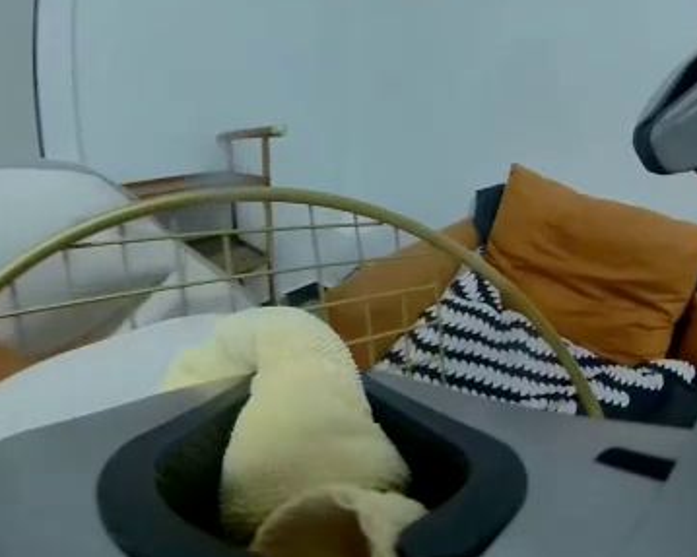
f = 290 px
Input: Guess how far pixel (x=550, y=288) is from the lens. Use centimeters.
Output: 64.8 centimeters or so.
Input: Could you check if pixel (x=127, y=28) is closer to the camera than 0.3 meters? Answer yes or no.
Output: no
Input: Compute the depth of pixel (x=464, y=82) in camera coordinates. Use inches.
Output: That's 32.3 inches.
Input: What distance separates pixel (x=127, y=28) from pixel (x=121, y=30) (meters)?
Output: Just about 0.019 meters.
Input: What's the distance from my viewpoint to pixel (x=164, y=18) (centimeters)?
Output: It's 55.7 centimeters away.
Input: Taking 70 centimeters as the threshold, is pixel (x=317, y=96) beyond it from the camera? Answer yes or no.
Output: yes
